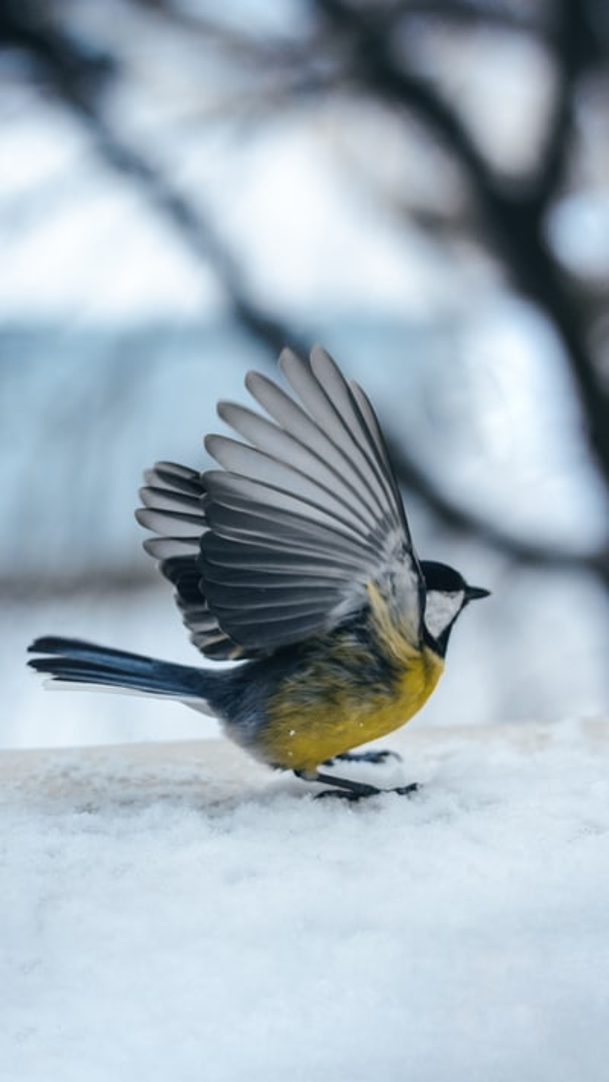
Prompt: What does the bird at pixel <290, 583> measure across? No need to be exact. Tell me briefly.
Response: Probably around 13 centimetres.

Prompt: What's the z-distance of the bird at pixel <290, 583> from the camera? No need to be exact. Answer in a sentence.
Response: The bird at pixel <290, 583> sits about 61 centimetres away.

